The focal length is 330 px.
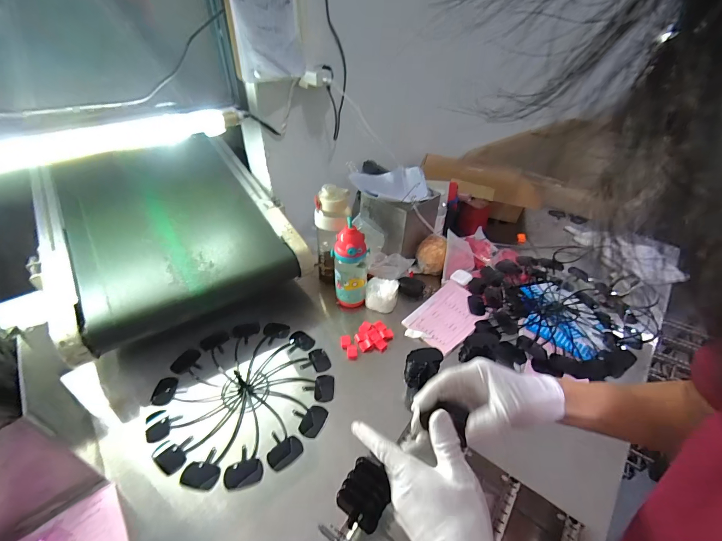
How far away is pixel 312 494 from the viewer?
0.491 metres

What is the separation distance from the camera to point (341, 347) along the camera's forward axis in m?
0.707

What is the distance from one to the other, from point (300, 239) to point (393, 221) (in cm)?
23.4

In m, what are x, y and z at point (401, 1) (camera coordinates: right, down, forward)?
(0.065, -0.433, 0.526)

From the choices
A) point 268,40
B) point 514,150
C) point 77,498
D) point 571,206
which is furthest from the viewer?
point 514,150

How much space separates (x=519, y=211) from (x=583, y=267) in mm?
246

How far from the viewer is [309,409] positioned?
597 mm

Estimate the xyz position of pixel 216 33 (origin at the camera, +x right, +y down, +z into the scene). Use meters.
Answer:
(-0.313, -0.515, 0.710)

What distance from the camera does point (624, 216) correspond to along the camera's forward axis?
1126 millimetres

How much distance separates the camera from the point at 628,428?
0.361m

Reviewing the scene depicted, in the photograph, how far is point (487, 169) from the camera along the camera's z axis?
1176mm

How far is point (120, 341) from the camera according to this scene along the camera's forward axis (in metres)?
0.597

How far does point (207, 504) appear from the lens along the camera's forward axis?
0.484 meters

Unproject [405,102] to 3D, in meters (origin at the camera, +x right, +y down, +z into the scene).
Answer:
(0.125, -0.473, 0.918)

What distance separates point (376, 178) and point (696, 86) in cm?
69.9

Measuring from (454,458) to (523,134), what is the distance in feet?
5.918

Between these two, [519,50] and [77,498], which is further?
[519,50]

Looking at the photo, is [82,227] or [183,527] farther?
[82,227]

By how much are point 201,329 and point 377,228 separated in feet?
1.628

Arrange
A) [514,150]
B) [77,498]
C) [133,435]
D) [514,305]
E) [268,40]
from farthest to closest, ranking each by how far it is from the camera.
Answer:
[514,150], [514,305], [268,40], [133,435], [77,498]

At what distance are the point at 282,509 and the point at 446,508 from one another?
0.307 meters

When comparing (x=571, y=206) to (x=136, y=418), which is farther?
(x=571, y=206)

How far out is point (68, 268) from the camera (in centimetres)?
65.3
